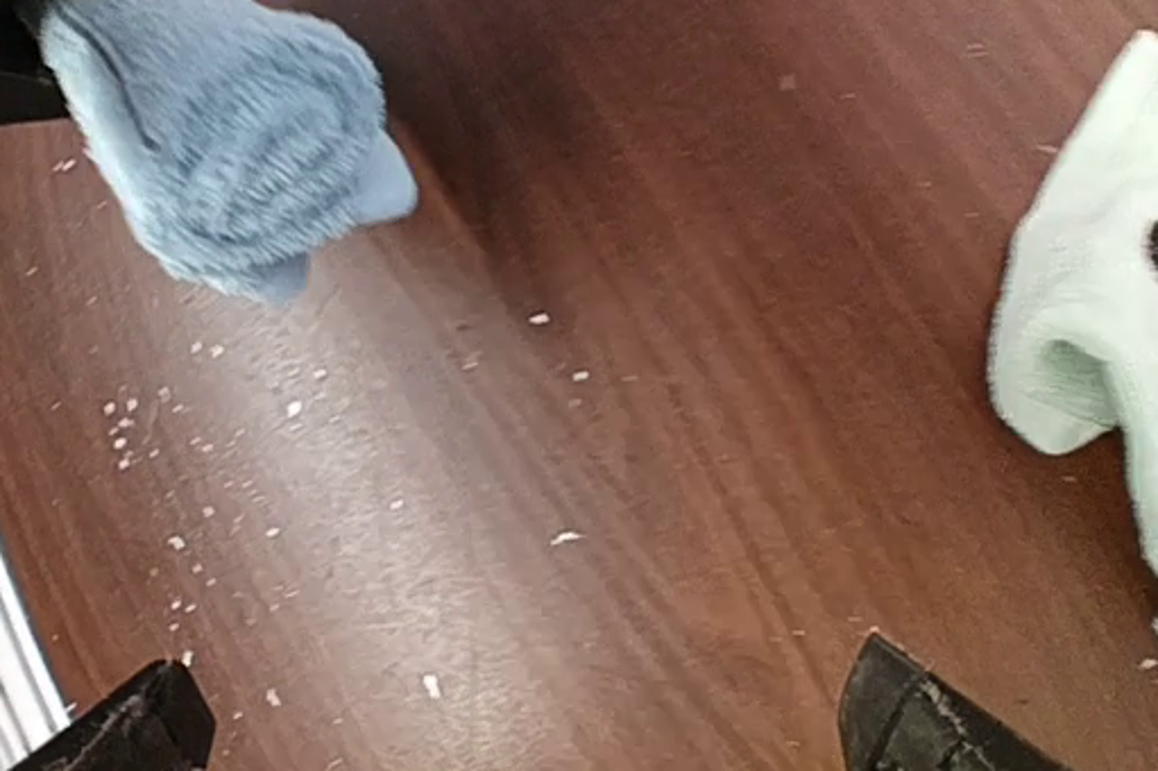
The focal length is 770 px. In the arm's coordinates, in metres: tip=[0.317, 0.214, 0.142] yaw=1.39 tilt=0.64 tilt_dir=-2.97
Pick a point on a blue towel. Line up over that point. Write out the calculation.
Blue towel: at (230, 114)
Where the gripper would land: (640, 566)
Error right in the picture ≈ -0.058 m
Error up in the picture ≈ 0.097 m
Picture right, in the arm's axes = (cos(yaw), sin(yaw)) = (cos(1.39), sin(1.39)) = (0.180, 0.984)
Picture up, in the arm's axes = (-sin(yaw), cos(yaw)) = (-0.984, 0.180)
Move = error right × picture right + error up × picture up = -0.058 × (0.180, 0.984) + 0.097 × (-0.984, 0.180) = (-0.106, -0.040) m
Goal = tip + move = (0.317, 0.214) + (-0.106, -0.040) = (0.211, 0.174) m
Distance to move = √((-0.106)² + (-0.040)²) = 0.113 m
Already lined up (within 0.02 m)? 0.113 ≥ 0.02, so no
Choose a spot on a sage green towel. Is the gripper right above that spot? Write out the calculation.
Sage green towel: at (1111, 325)
Where the gripper would land: (640, 566)
Error right in the picture ≈ 0.126 m
Error up in the picture ≈ 0.056 m
Picture right, in the arm's axes = (cos(yaw), sin(yaw)) = (cos(1.39), sin(1.39)) = (0.180, 0.984)
Picture up, in the arm's axes = (-sin(yaw), cos(yaw)) = (-0.984, 0.180)
Move = error right × picture right + error up × picture up = 0.126 × (0.180, 0.984) + 0.056 × (-0.984, 0.180) = (-0.032, 0.134) m
Goal = tip + move = (0.317, 0.214) + (-0.032, 0.134) = (0.285, 0.348) m
Distance to move = √((-0.032)² + 0.134²) = 0.138 m
Lined up (within 0.02 m)? 0.138 ≥ 0.02, so no
